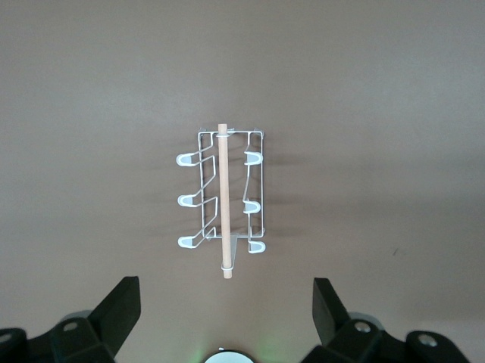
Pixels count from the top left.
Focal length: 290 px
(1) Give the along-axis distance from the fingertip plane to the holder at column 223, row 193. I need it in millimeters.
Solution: Estimated 292 millimeters.
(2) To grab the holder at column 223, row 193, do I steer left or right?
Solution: Going by the photo, left.
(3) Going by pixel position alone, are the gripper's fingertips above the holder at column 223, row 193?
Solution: No.
